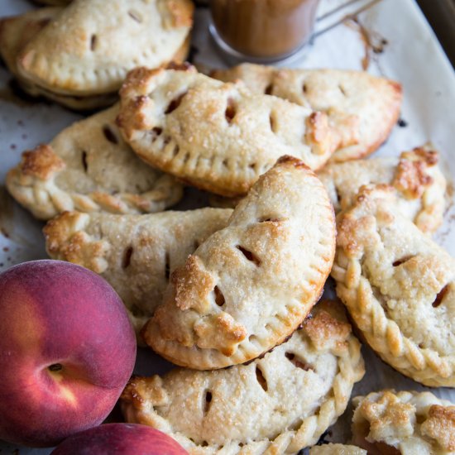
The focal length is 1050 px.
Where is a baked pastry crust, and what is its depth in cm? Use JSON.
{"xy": [217, 128], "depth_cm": 51.8}
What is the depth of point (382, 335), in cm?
49.2
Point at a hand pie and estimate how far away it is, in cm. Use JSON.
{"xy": [391, 172], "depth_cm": 54.6}
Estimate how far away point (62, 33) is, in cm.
55.7
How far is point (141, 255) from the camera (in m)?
0.511
